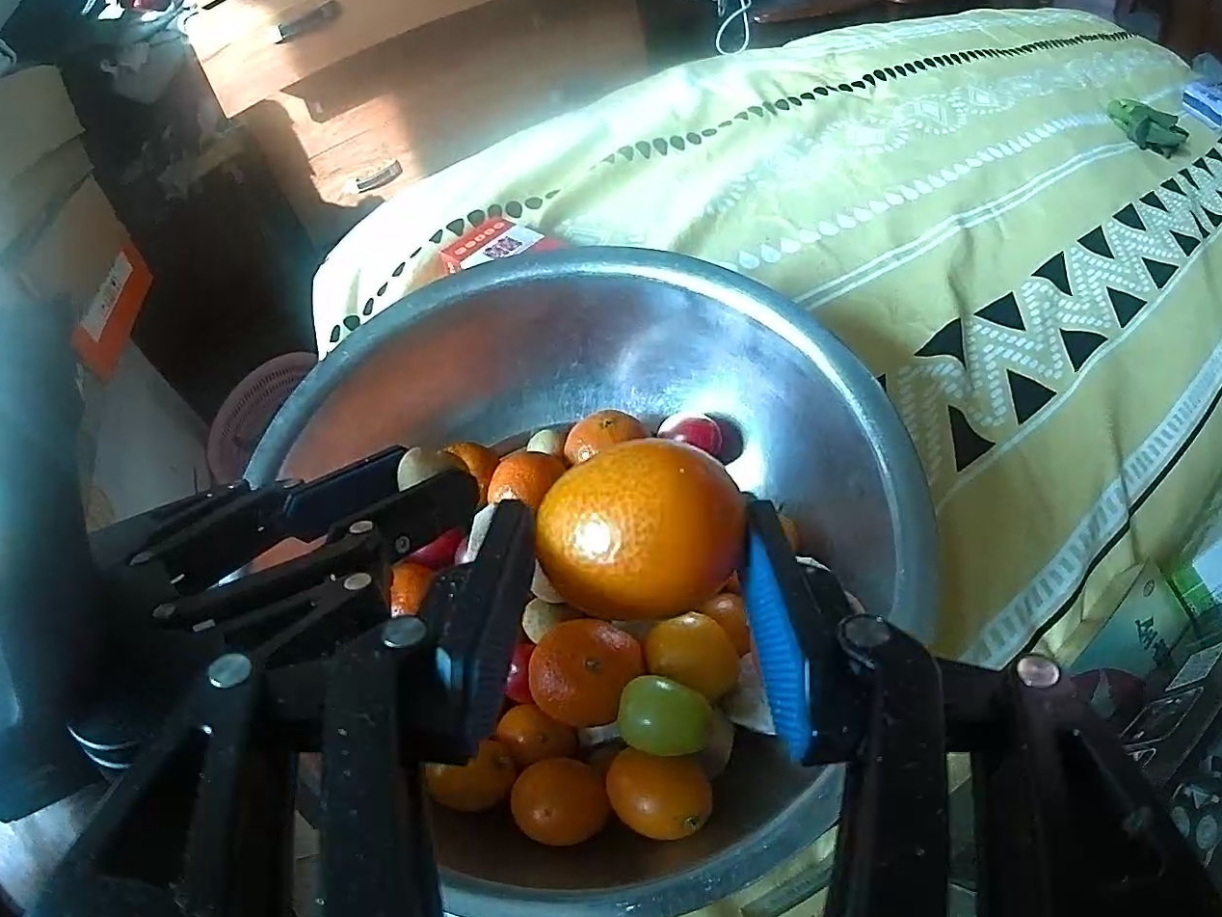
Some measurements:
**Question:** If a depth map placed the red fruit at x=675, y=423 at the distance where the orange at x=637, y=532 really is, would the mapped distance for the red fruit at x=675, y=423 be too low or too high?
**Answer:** too low

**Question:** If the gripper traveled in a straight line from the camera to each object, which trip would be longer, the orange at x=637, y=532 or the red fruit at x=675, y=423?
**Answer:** the red fruit

